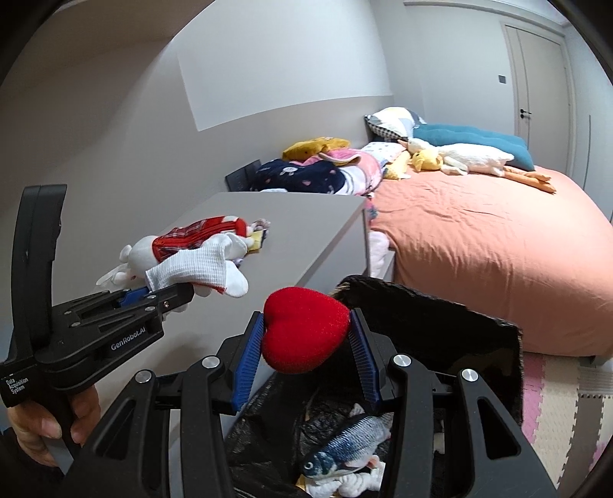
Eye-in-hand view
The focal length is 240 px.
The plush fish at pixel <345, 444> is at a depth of 11 inches.
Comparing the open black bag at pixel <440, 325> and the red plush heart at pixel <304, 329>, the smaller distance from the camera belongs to the red plush heart.
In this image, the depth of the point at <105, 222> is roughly 17 inches.
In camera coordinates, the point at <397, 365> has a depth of 3 inches.
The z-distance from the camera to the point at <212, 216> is 22 inches.
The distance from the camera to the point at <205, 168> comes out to 26 inches.
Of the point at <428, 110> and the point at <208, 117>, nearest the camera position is the point at <208, 117>.
